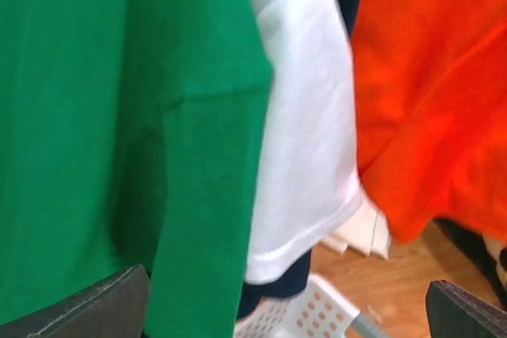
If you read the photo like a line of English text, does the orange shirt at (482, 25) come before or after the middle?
After.

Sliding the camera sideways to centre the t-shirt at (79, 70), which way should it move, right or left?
Left.

